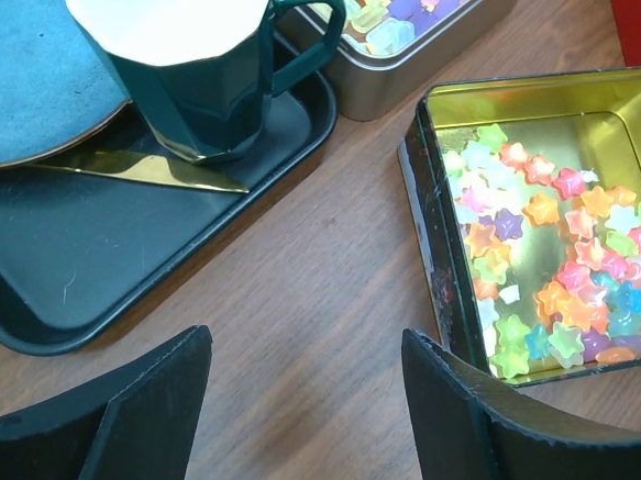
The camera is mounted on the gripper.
[INFO] fingertip-to-dark green cup distance: 12 centimeters
[INFO] left or right from the jaws to the silver tin at x=369, y=82: Right
[INFO] the gold tin at x=604, y=123 from gripper fingertips: 28 centimeters
